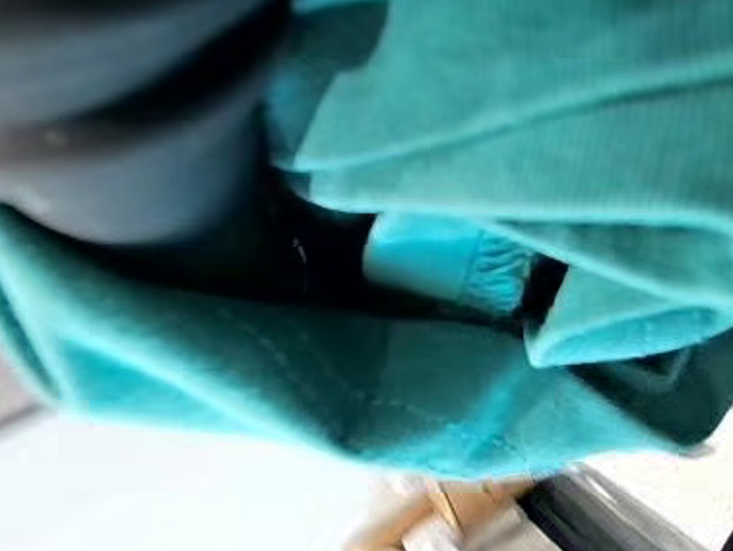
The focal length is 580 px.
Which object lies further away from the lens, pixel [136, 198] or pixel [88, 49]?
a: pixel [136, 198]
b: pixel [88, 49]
a: pixel [136, 198]
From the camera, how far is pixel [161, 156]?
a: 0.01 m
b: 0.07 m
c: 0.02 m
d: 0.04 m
b: 0.07 m
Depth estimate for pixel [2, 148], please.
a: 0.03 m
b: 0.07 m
b: 0.07 m
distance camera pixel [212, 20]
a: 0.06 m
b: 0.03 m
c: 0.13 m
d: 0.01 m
a: 0.06 m
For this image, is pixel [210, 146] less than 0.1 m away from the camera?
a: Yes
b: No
a: Yes
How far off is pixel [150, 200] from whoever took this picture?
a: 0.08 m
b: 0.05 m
a: 0.08 m
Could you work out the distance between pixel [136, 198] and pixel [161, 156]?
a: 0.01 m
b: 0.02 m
a: 0.01 m
